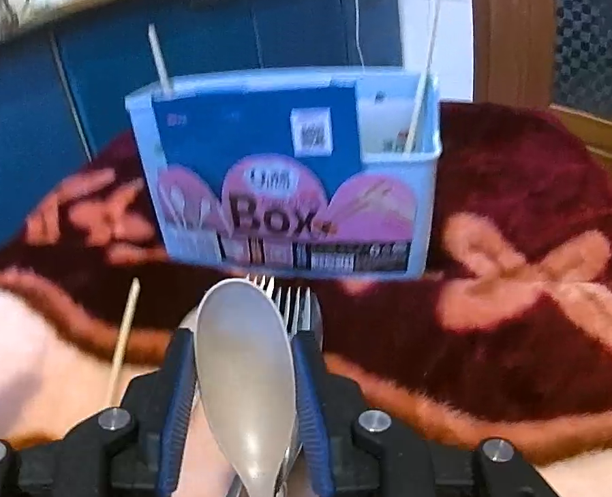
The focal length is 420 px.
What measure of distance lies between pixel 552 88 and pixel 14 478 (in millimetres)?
1540

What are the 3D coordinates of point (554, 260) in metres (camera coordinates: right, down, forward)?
(0.184, 0.010, 0.269)

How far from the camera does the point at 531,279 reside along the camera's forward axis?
0.870 feet

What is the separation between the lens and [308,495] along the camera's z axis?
15.4 centimetres

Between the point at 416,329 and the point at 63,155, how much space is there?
2.210 feet

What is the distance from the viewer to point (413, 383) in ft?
0.64

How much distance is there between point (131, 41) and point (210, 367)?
2.430 feet

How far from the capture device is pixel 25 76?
0.53 metres

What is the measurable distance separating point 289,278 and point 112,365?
122 mm

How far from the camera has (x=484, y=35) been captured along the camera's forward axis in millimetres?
1203

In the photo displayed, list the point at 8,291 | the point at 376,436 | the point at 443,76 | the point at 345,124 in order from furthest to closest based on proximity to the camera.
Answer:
the point at 443,76
the point at 8,291
the point at 345,124
the point at 376,436

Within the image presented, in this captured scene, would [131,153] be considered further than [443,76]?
No

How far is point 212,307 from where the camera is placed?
12.9 cm

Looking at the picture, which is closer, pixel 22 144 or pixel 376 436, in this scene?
pixel 376 436

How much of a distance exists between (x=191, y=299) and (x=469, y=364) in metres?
0.17

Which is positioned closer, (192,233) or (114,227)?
(192,233)

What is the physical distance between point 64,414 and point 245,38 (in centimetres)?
89.2

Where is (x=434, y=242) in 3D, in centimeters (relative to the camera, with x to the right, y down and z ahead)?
(9.5, -0.4, 29.8)

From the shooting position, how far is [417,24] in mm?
1358

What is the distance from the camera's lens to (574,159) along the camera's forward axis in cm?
34.5

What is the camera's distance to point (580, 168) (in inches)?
13.07

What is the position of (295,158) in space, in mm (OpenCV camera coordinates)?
(-5, -48, 220)

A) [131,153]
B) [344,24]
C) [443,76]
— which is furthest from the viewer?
[443,76]
